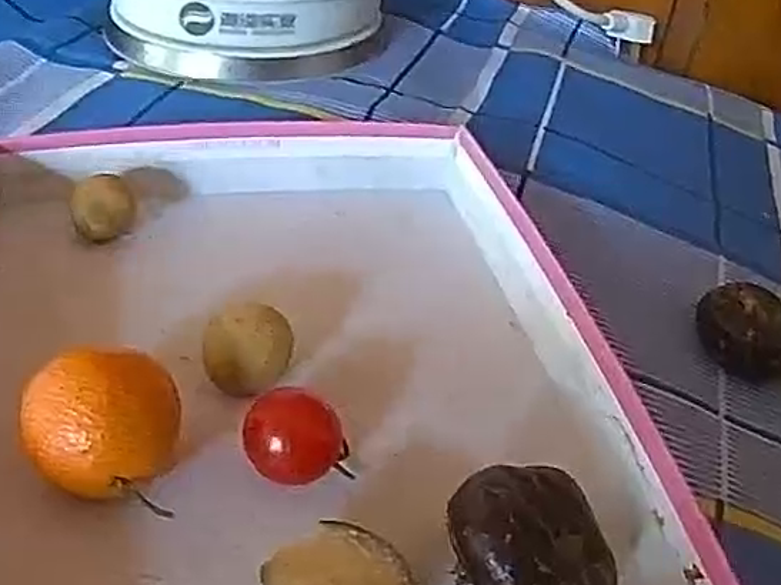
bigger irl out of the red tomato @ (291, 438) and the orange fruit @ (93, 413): the orange fruit
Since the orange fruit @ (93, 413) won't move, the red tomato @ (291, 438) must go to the left in the image to meet it.
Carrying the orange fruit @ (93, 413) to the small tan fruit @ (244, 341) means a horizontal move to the right in the frame.
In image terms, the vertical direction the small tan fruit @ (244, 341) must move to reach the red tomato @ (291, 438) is down.
